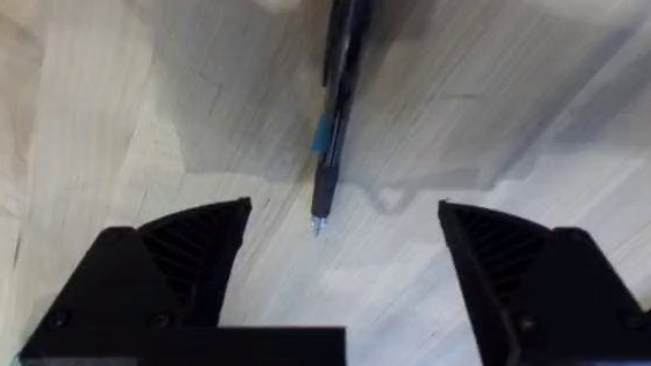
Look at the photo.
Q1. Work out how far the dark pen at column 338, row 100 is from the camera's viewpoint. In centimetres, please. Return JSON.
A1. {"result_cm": 19.4}

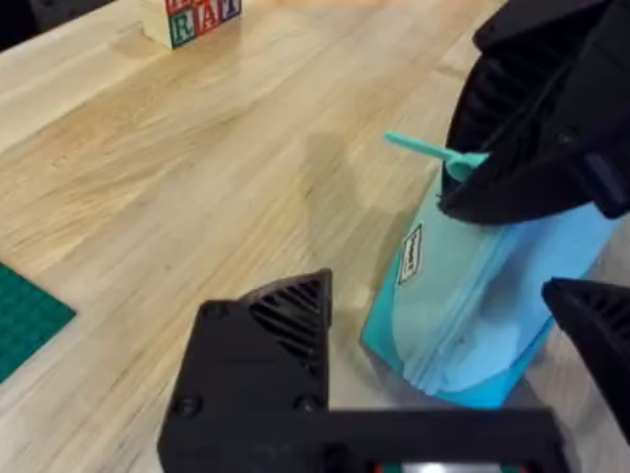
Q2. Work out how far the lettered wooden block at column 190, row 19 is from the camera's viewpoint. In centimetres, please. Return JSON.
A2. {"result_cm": 39.8}

